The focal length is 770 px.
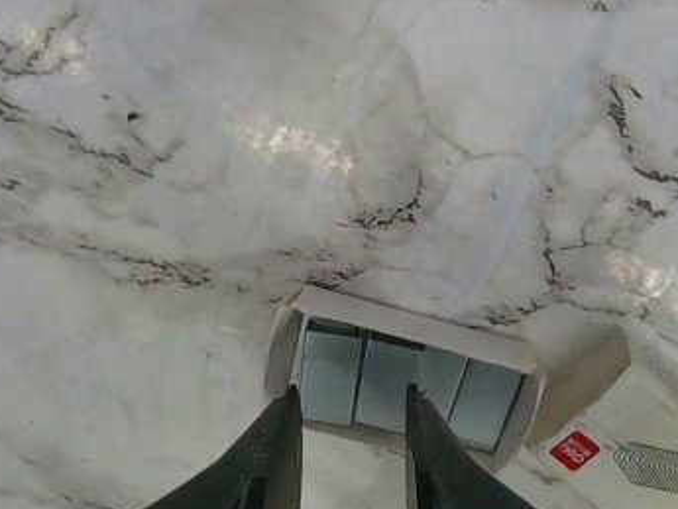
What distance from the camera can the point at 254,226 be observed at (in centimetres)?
17.3

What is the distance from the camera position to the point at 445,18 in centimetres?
14.9

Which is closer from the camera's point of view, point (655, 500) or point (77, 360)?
point (655, 500)

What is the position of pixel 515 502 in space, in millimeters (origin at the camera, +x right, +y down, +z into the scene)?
(22, 30, 91)

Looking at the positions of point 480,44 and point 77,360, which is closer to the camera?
point 480,44

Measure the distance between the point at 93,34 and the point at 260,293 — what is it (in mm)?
64

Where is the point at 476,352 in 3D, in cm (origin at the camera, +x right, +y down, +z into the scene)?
(3.0, 2.1, 16.5)

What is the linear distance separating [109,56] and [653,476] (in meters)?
0.146

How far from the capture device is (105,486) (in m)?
0.211

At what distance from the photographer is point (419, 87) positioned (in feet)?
0.509

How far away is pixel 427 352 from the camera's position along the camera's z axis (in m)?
0.167

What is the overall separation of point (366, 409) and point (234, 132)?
66 mm

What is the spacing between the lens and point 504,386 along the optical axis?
169mm

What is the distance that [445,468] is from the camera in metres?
0.102

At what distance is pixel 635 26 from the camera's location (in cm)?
14.4

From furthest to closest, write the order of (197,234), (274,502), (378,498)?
(378,498), (197,234), (274,502)

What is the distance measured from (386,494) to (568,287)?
7.3 cm

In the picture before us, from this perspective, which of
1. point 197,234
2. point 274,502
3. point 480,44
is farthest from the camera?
point 197,234

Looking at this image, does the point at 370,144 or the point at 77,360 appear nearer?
the point at 370,144

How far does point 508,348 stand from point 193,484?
0.089 m

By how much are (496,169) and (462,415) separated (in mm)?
55

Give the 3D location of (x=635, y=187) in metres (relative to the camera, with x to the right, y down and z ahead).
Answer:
(0.060, -0.014, 0.155)

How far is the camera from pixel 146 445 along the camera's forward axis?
203mm
